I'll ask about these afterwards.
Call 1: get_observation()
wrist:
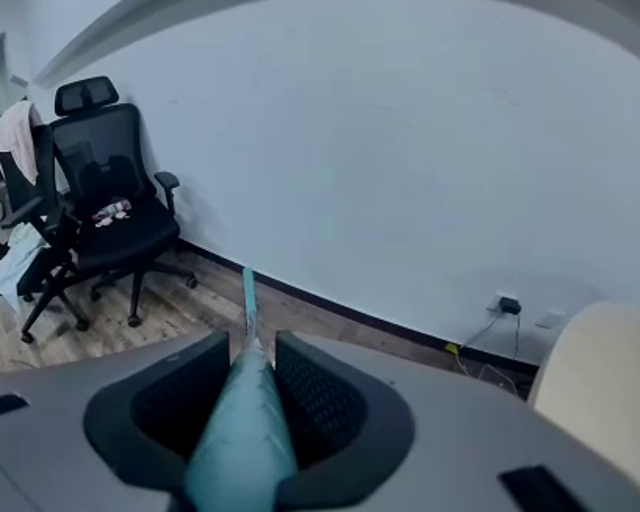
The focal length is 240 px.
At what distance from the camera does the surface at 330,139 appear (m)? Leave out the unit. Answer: 0.733
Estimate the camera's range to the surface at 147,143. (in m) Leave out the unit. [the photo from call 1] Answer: 0.998
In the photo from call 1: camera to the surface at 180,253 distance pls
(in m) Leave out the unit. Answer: 1.431
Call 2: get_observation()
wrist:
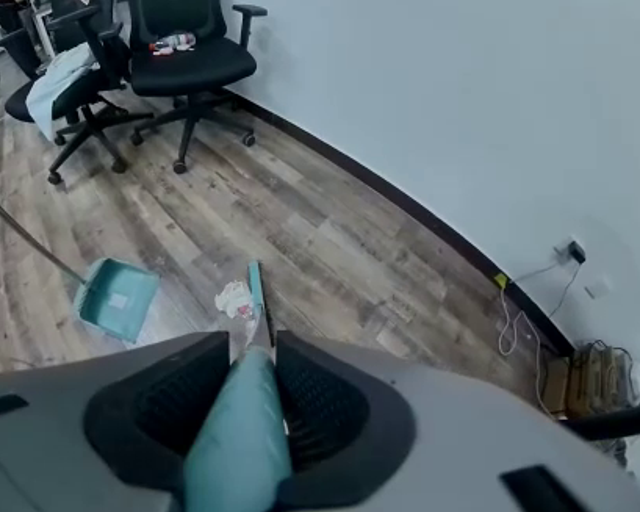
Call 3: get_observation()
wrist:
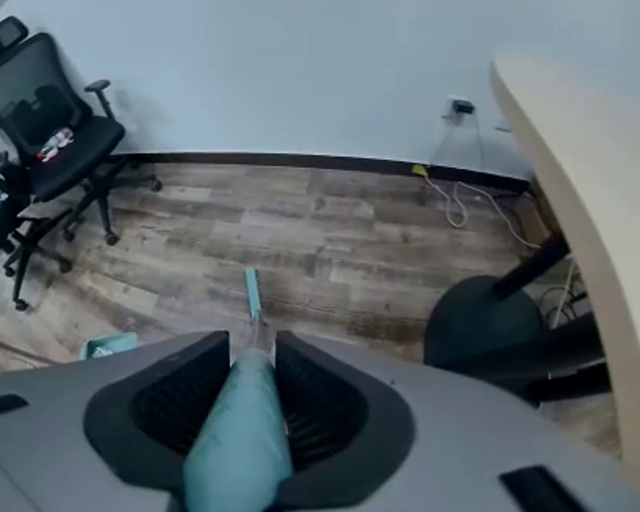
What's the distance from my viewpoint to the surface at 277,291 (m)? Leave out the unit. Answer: 0.859
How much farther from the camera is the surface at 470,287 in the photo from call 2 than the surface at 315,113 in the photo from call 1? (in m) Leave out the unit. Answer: 0.349
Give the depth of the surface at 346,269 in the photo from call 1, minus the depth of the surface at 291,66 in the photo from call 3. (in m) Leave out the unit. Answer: 0.358
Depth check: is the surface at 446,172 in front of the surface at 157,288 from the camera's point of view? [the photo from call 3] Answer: no
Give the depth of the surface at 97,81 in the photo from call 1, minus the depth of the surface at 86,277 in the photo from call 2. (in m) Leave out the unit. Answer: 0.114
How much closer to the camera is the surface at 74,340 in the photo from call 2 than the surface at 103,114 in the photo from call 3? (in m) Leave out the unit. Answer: 0.281
